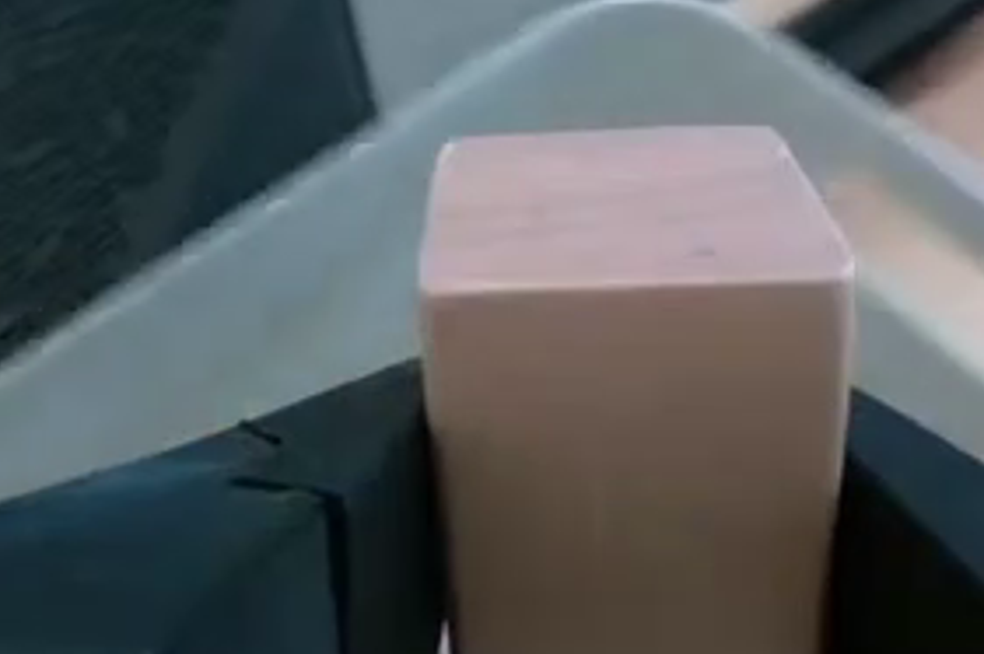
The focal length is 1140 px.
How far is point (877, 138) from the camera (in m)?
0.168
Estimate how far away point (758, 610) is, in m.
0.087
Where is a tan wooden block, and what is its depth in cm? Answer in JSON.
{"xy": [632, 442], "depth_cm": 8.3}
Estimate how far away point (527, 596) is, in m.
0.088
